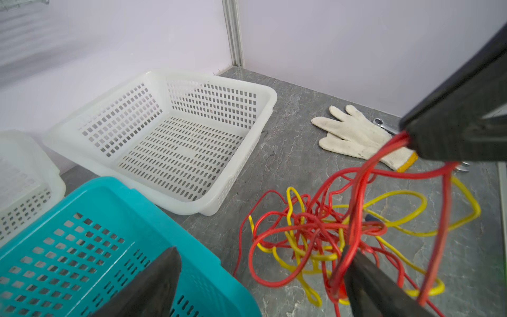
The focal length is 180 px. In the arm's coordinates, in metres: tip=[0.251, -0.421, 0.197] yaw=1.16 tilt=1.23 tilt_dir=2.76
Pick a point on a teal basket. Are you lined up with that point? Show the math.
Teal basket: pixel (74, 258)
Spot straight below the gripper: (266, 305)
Error right in the picture ≈ -0.234 m
Error up in the picture ≈ 0.042 m
Picture right, in the arm's axes = (cos(yaw), sin(yaw)) = (cos(1.16), sin(1.16)) = (0.399, 0.917)
Picture up, in the arm's axes = (-sin(yaw), cos(yaw)) = (-0.917, 0.399)
Move = error right × picture right + error up × picture up = -0.234 × (0.399, 0.917) + 0.042 × (-0.917, 0.399) = (-0.132, -0.198) m
Target = tip + move = (0.251, -0.421) + (-0.132, -0.198) = (0.119, -0.619) m
Distance to move = √((-0.132)² + (-0.198)²) = 0.238 m
Lined up (within 0.02 m)? 0.238 ≥ 0.02, so no
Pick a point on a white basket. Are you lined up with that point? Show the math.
White basket: pixel (168, 133)
Spot straight below the gripper: (266, 305)
Error right in the picture ≈ -0.224 m
Error up in the picture ≈ 0.312 m
Picture right, in the arm's axes = (cos(yaw), sin(yaw)) = (cos(1.16), sin(1.16)) = (0.399, 0.917)
Picture up, in the arm's axes = (-sin(yaw), cos(yaw)) = (-0.917, 0.399)
Move = error right × picture right + error up × picture up = -0.224 × (0.399, 0.917) + 0.312 × (-0.917, 0.399) = (-0.375, -0.081) m
Target = tip + move = (0.251, -0.421) + (-0.375, -0.081) = (-0.124, -0.502) m
Distance to move = √((-0.375)² + (-0.081)²) = 0.384 m
Lined up (within 0.02 m)? 0.384 ≥ 0.02, so no
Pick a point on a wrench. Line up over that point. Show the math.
Wrench: pixel (377, 121)
Spot straight below the gripper: (266, 305)
Error right in the picture ≈ 0.274 m
Error up in the picture ≈ 0.308 m
Picture right, in the arm's axes = (cos(yaw), sin(yaw)) = (cos(1.16), sin(1.16)) = (0.399, 0.917)
Picture up, in the arm's axes = (-sin(yaw), cos(yaw)) = (-0.917, 0.399)
Move = error right × picture right + error up × picture up = 0.274 × (0.399, 0.917) + 0.308 × (-0.917, 0.399) = (-0.173, 0.374) m
Target = tip + move = (0.251, -0.421) + (-0.173, 0.374) = (0.078, -0.047) m
Distance to move = √((-0.173)² + 0.374²) = 0.412 m
Lined up before the move (within 0.02 m)? 0.412 ≥ 0.02, so no
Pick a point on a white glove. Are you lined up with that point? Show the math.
White glove: pixel (354, 138)
Spot straight below the gripper: (266, 305)
Error right in the picture ≈ 0.198 m
Error up in the picture ≈ 0.253 m
Picture right, in the arm's axes = (cos(yaw), sin(yaw)) = (cos(1.16), sin(1.16)) = (0.399, 0.917)
Picture up, in the arm's axes = (-sin(yaw), cos(yaw)) = (-0.917, 0.399)
Move = error right × picture right + error up × picture up = 0.198 × (0.399, 0.917) + 0.253 × (-0.917, 0.399) = (-0.153, 0.283) m
Target = tip + move = (0.251, -0.421) + (-0.153, 0.283) = (0.098, -0.138) m
Distance to move = √((-0.153)² + 0.283²) = 0.322 m
Lined up (within 0.02 m)? 0.322 ≥ 0.02, so no
